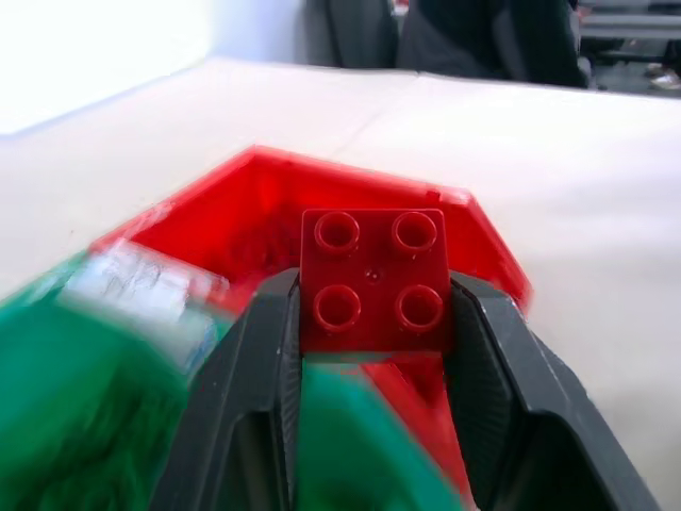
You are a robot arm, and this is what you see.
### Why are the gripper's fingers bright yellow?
They aren't; they're dark grey or black.

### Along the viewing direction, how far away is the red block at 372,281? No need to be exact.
~4 inches

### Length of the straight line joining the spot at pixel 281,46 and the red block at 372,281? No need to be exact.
~35 inches

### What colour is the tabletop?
The tabletop is white.

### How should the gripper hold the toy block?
Firmly, by its two opposite sides.

